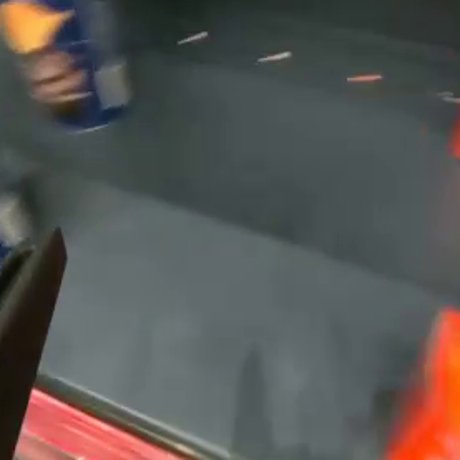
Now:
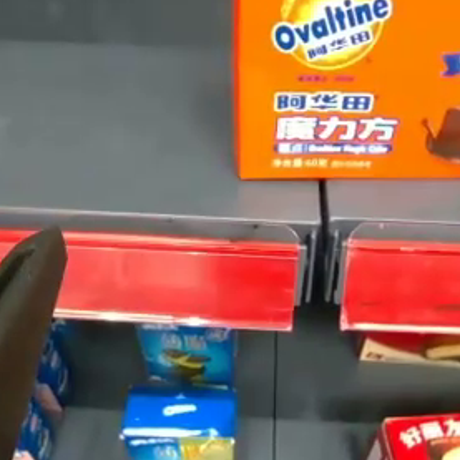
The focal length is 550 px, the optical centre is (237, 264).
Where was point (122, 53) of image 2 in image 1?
[332, 275]
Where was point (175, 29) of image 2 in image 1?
[389, 252]
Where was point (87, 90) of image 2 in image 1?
[292, 318]
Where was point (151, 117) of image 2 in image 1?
[342, 374]
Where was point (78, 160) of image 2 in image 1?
[269, 408]
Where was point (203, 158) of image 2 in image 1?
[376, 447]
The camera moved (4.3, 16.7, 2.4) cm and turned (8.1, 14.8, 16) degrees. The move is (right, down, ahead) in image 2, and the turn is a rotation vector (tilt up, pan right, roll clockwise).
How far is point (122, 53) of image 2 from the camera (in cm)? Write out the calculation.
Match in image 1: (332, 275)
Lens distortion: small
With the camera's turn undone = (332, 275) rotated by (-8.1, -14.8, -16) degrees = (201, 345)
Parallax in y = 345 - 53 = 292 px
Pixels from centre = 345 - 264 = 81 px
Depth = (focal length · move down - pixels from centre · move ahead) / parallax = (550 · 16.7 - 81 · 2.4) / 292 = (9185 - 194.4) / 292 = 8990.6 / 292 = 30.8 cm
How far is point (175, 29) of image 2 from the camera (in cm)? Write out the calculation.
Match in image 1: (389, 252)
Lens distortion: small
With the camera's turn undone = (389, 252) rotated by (-8.1, -14.8, -16) degrees = (247, 308)
Parallax in y = 308 - 29 = 279 px
Pixels from centre = 308 - 264 = 44 px
Depth = (focal length · move down - pixels from centre · move ahead) / parallax = (550 · 16.7 - 44 · 2.4) / 279 = (9185 - 105.6) / 279 = 9079.4 / 279 = 32.5 cm
